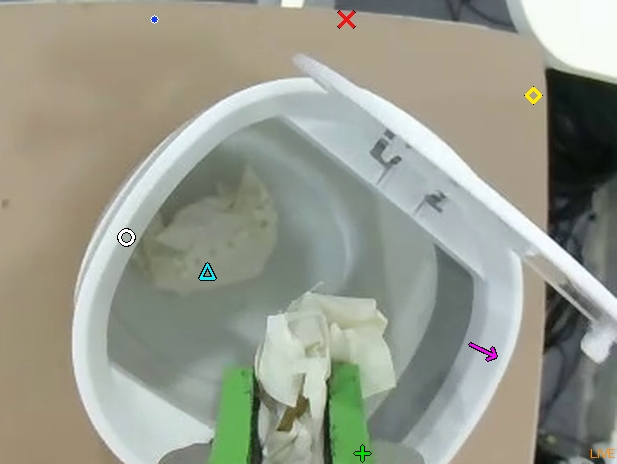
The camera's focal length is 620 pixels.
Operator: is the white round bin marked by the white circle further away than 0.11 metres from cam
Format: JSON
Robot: {"estimate": true}
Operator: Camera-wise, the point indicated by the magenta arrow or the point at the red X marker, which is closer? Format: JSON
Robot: {"estimate": "point indicated by the magenta arrow"}
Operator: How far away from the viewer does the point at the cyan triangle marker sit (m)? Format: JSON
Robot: {"estimate_m": 0.274}
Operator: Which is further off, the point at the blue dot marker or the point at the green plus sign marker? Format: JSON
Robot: {"estimate": "point at the blue dot marker"}
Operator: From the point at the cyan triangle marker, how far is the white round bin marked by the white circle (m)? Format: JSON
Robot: {"estimate_m": 0.116}
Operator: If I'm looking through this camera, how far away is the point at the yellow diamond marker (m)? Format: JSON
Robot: {"estimate_m": 0.358}
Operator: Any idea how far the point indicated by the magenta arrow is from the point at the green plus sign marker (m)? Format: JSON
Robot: {"estimate_m": 0.102}
